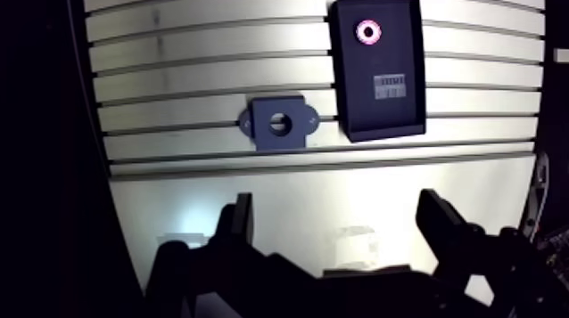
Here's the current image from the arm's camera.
Pixel (399,159) appears at a camera distance of 54.7 centimeters.
Looking through the camera, pixel (313,232) is about 57.5 centimeters away.
A straight line from the shallow black tray located at (383,105) to pixel (517,85) would be 27.9 centimeters long.
Measured from the camera, the shallow black tray located at (383,105) is 50.5 centimeters away.
The slotted aluminium table located at (168,79) lies at roughly 48.5 centimeters from the camera.
In this image, the depth of the dark grey housing located at (261,132) is roughly 49.4 centimeters.
